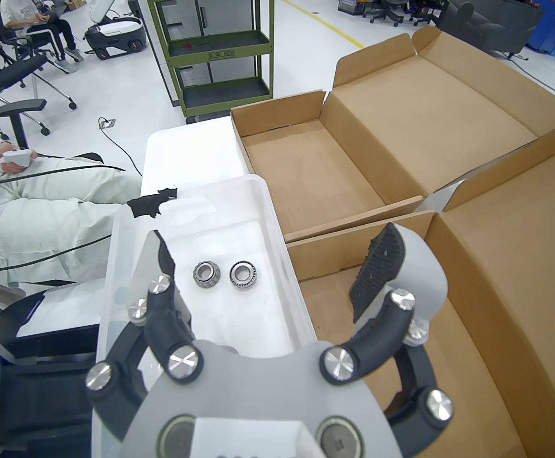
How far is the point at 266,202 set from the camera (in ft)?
0.843

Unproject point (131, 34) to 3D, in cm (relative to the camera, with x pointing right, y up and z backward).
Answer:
(-167.0, 218.2, -228.0)

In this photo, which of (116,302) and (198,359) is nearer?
(198,359)

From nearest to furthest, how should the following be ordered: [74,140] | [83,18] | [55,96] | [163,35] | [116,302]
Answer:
[116,302]
[163,35]
[74,140]
[55,96]
[83,18]

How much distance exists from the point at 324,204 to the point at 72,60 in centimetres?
400.3

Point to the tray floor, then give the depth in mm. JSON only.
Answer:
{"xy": [243, 225], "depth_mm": 344}

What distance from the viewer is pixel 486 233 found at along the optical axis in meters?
0.219

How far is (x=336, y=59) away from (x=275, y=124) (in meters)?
2.104

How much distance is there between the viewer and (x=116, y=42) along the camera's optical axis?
7.488 feet

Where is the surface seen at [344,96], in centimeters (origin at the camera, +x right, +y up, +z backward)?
(14.6, 24.6, -41.1)

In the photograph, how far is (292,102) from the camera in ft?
1.428

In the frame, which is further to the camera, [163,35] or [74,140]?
[74,140]

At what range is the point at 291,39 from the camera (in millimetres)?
2268

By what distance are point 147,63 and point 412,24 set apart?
3374mm

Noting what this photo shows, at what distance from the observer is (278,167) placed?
0.406 metres

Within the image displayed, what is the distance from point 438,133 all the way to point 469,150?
52mm

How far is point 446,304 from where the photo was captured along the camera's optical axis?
0.254m

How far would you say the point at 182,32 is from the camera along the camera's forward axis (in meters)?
1.291
